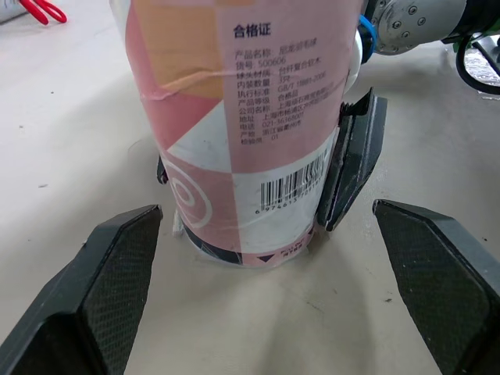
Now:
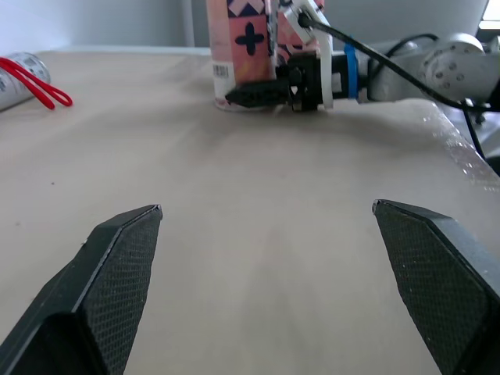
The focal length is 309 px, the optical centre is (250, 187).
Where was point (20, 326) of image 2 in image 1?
on the gripper
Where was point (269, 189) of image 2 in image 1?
hidden
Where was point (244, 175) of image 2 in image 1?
hidden
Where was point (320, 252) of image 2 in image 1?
hidden
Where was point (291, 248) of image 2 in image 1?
hidden
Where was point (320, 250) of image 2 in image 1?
hidden
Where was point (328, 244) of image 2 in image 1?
hidden
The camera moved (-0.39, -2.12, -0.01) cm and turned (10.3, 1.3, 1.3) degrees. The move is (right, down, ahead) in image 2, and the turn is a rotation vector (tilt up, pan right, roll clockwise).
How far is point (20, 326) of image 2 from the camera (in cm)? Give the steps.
Same point in image 1: it moves with the camera, so can't triangulate
Depth by eye ≈ 5.4 cm
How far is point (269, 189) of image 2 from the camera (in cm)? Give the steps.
Same point in image 1: hidden, so can't triangulate
Depth by eye ≈ 23.1 cm
